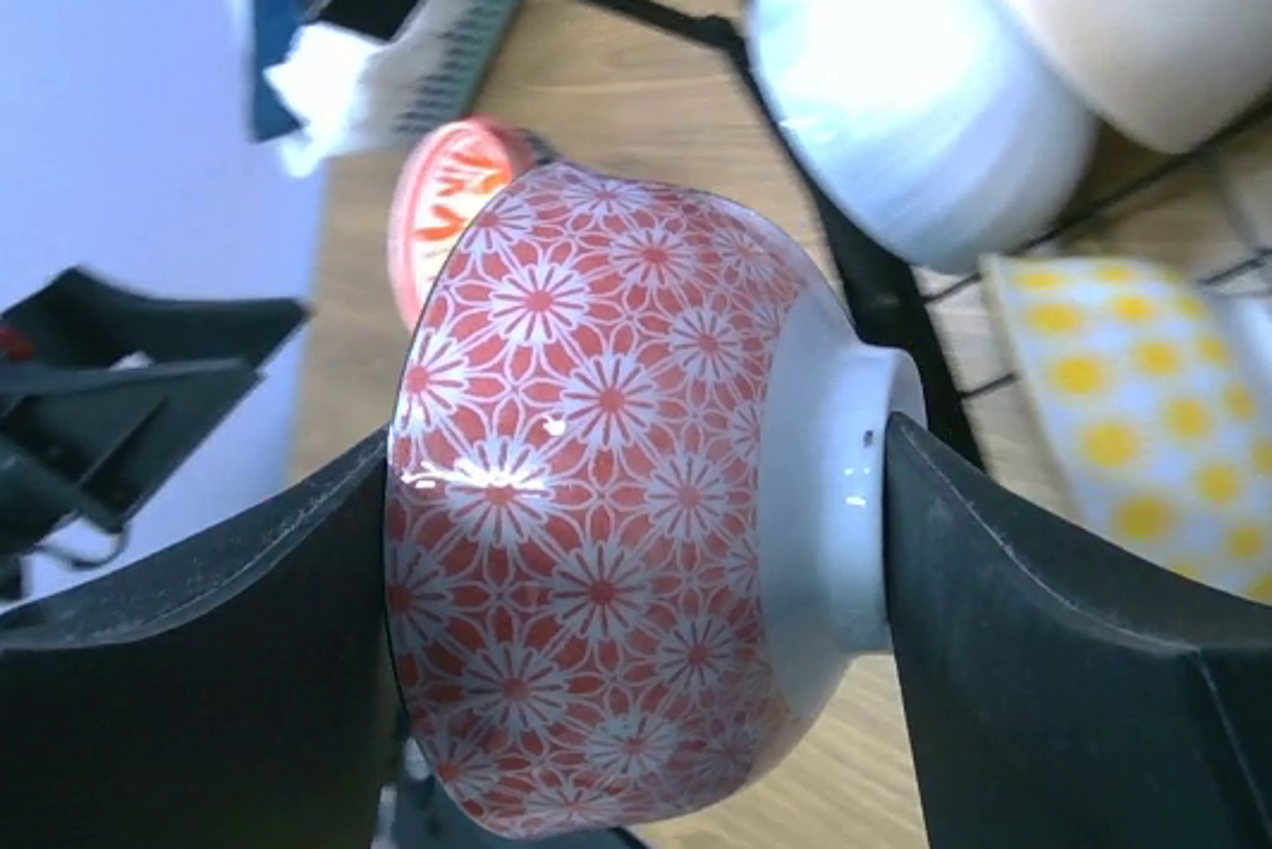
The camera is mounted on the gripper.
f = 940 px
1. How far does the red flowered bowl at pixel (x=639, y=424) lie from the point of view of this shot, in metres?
0.123 m
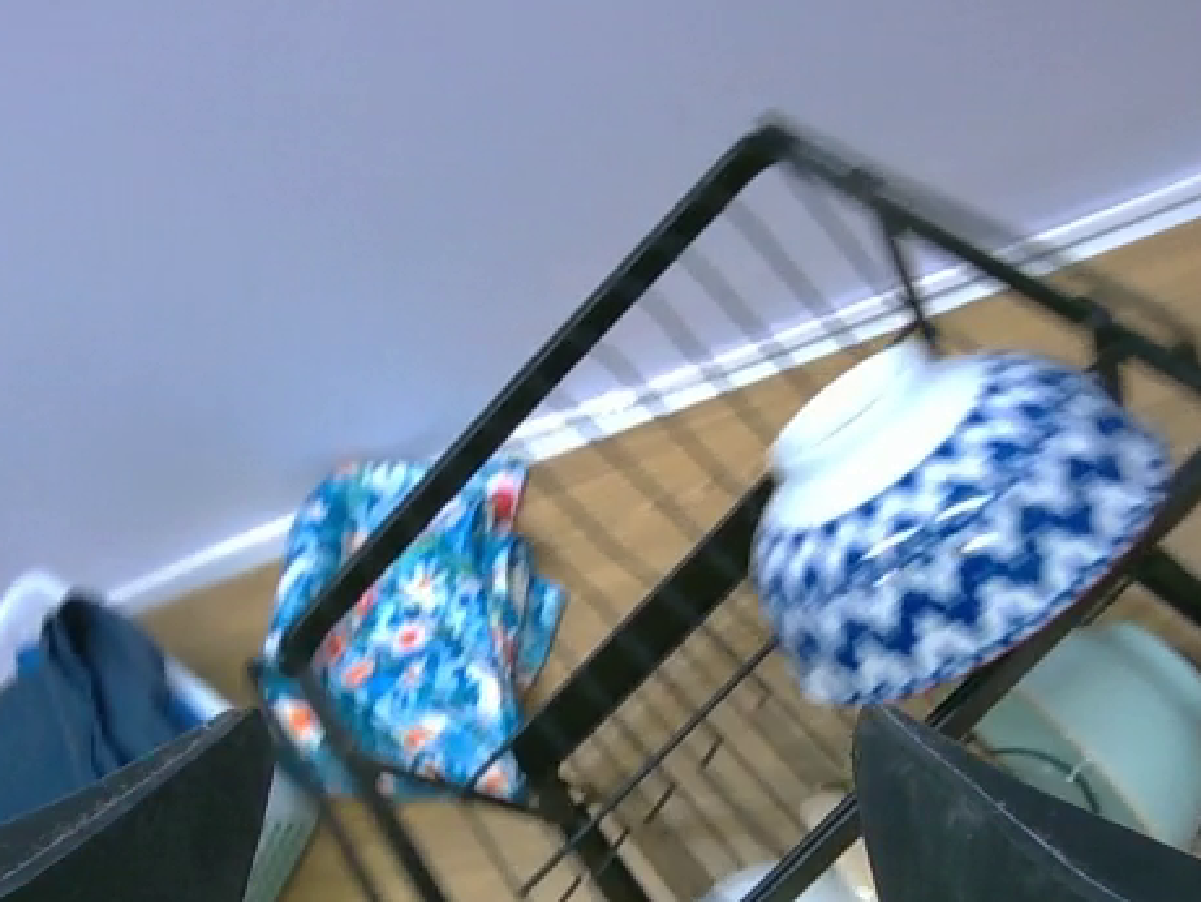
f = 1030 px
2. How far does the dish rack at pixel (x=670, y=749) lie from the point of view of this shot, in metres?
0.555 m
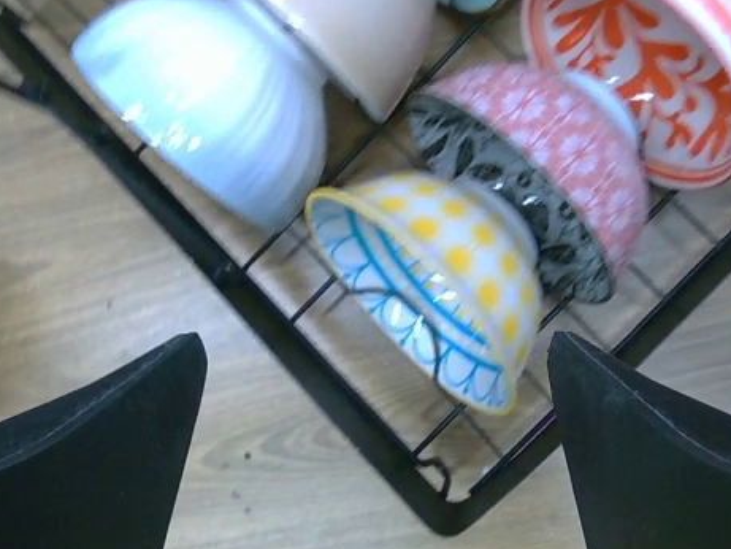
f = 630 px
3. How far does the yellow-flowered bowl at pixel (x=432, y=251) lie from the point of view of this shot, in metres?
0.210 m
